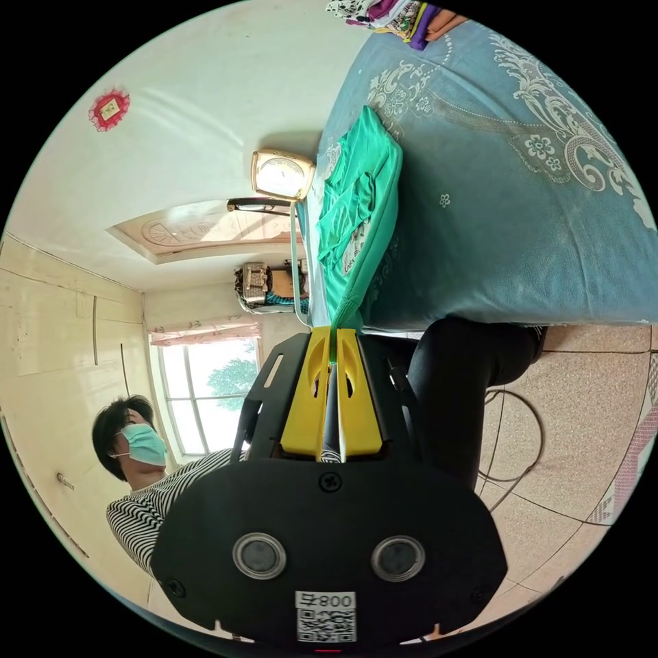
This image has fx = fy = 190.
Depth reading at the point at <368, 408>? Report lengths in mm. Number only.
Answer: 72
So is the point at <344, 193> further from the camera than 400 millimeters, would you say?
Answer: yes
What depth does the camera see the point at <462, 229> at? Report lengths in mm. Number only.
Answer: 202
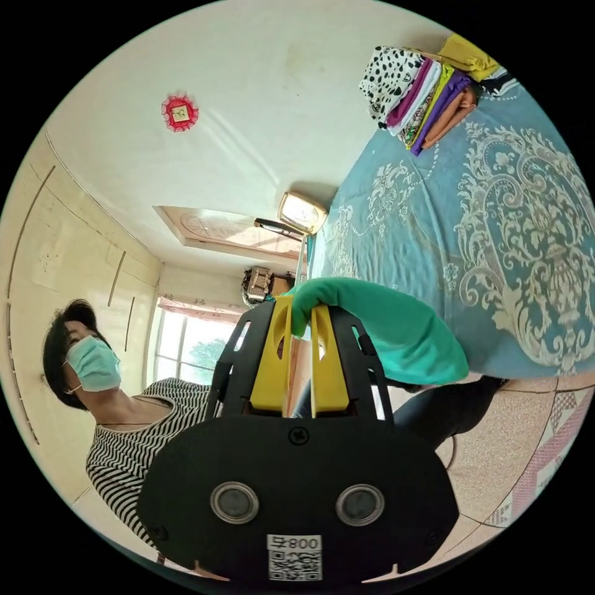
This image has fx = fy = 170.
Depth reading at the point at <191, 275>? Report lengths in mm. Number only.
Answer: 3164
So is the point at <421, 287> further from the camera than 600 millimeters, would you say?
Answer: no
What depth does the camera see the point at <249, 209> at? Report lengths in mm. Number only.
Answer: 1399
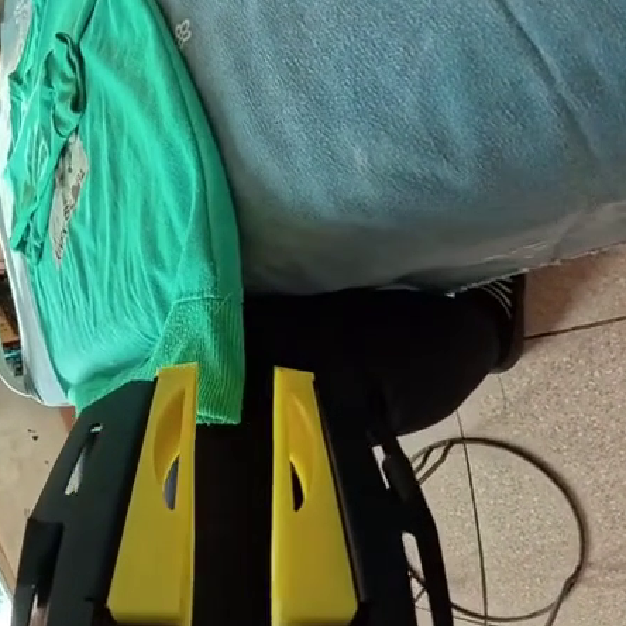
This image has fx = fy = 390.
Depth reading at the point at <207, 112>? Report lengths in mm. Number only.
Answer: 213
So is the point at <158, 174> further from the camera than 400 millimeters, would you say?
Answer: no
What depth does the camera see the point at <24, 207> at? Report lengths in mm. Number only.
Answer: 542
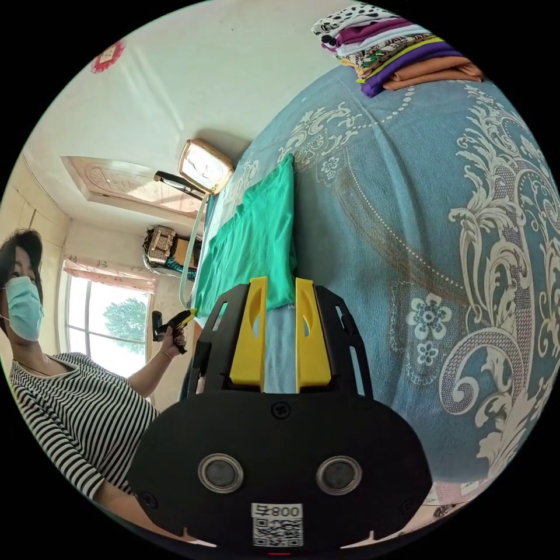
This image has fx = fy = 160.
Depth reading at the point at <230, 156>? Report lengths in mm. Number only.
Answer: 794
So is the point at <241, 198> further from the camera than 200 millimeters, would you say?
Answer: yes
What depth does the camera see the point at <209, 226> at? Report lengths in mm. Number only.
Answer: 1001
